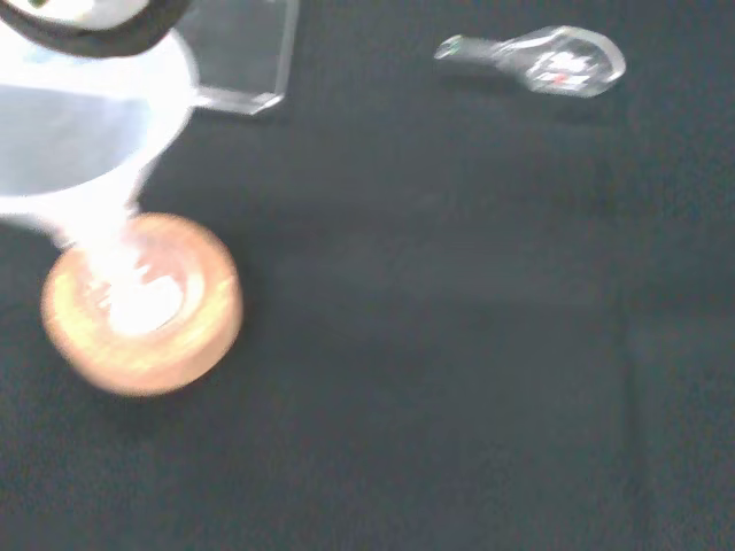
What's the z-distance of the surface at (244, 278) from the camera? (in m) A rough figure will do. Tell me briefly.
Roughly 0.35 m from the viewpoint.
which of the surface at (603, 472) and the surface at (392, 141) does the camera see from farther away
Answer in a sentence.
The surface at (392, 141) is further away.
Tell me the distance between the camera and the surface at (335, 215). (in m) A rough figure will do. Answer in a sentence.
It's 0.37 m away.
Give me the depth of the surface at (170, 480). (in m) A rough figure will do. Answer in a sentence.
That's 0.30 m.
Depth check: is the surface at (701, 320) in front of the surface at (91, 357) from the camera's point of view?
no
